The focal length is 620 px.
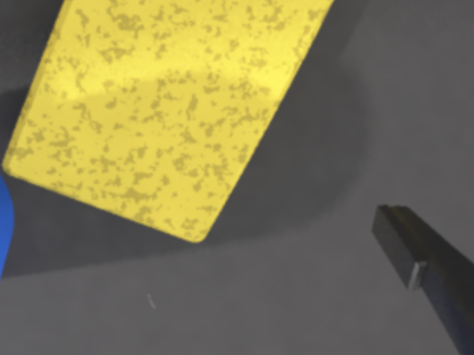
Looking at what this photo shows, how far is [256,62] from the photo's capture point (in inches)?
6.52

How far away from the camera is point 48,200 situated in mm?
201

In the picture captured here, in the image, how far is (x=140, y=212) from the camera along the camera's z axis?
0.181 m

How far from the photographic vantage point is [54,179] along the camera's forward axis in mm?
171

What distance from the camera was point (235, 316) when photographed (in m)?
0.237

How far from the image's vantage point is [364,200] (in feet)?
0.730

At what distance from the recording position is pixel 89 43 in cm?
15.5
